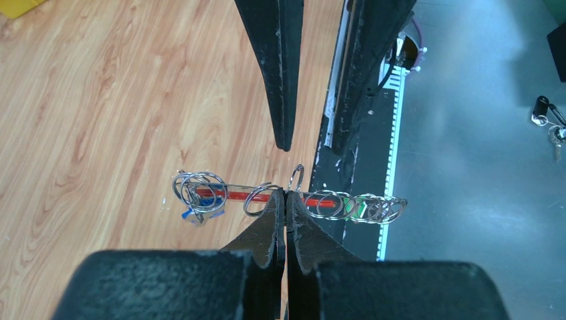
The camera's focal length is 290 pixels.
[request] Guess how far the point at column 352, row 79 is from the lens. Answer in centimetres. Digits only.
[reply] 10.2
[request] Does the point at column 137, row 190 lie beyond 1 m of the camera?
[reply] no
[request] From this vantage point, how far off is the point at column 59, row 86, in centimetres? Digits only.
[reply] 46.6
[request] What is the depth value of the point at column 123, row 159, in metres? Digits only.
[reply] 0.445
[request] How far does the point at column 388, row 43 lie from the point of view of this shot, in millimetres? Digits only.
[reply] 93
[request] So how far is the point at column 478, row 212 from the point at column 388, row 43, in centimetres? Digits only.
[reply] 47.5
